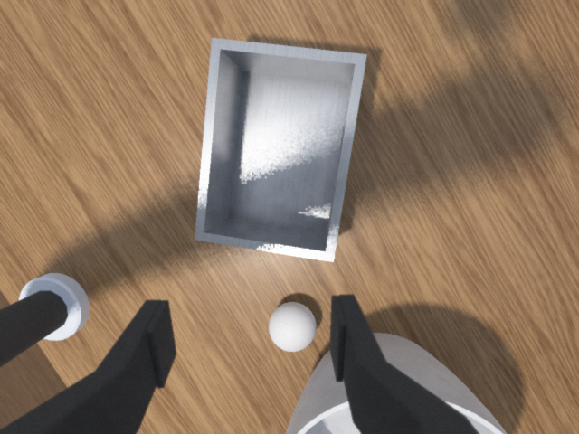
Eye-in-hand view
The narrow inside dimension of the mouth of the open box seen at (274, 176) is 12.1 centimeters.
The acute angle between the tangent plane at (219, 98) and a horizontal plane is 88°.
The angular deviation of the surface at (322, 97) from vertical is 90°.
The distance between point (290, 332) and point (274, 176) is 17.8 centimeters.
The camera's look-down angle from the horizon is 78°.
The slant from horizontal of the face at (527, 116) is 0°.
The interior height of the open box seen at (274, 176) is 8.3 centimeters.
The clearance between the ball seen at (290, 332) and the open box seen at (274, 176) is 7.8 centimeters.
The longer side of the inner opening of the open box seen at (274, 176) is 17.0 centimeters.
